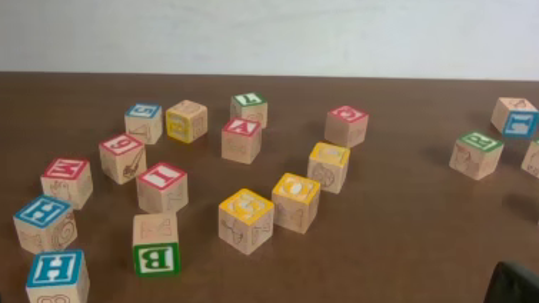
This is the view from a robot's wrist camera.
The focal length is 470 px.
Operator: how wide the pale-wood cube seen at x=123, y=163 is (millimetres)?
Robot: It's about 39 millimetres across.
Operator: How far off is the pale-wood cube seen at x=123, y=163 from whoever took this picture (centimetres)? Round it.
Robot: Close to 40 centimetres.
